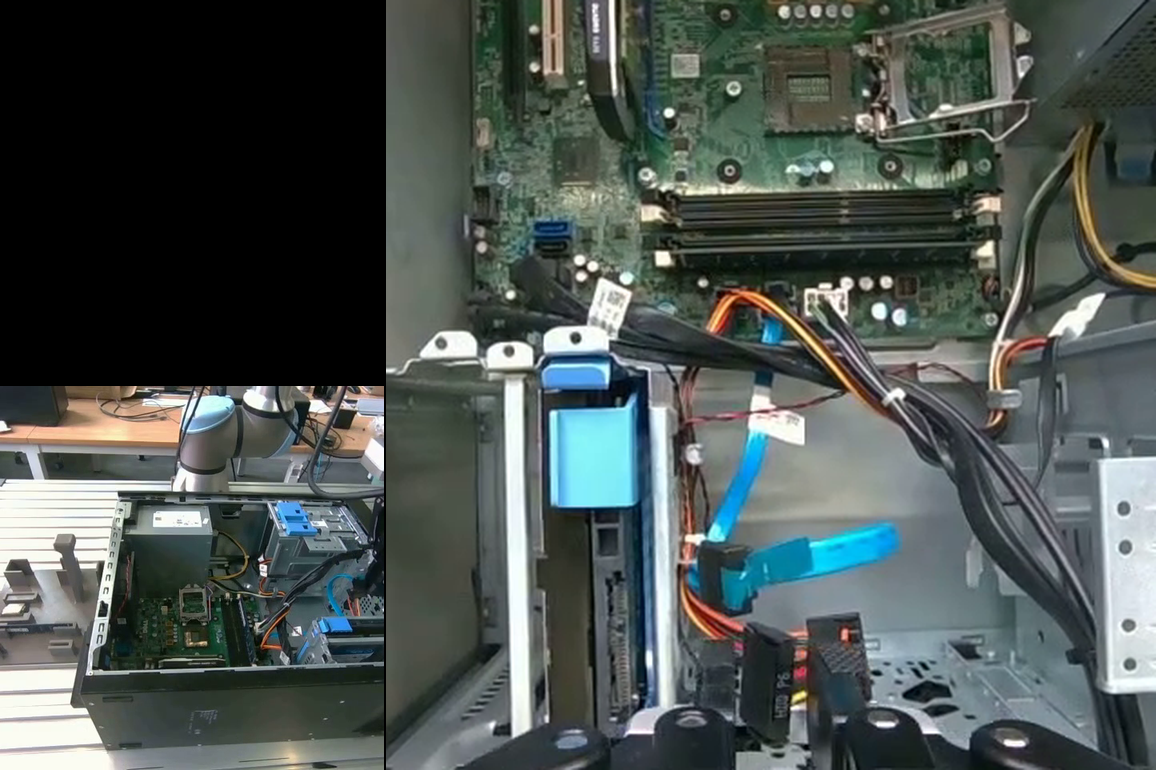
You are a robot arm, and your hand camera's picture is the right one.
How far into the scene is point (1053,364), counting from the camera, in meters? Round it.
0.27 meters

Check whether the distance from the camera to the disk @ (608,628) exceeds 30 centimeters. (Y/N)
N

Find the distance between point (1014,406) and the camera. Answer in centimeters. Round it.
31 centimeters

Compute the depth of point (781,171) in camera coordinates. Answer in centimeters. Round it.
34 centimeters

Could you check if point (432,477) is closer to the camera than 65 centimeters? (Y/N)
Y

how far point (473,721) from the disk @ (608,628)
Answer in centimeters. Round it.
8 centimeters

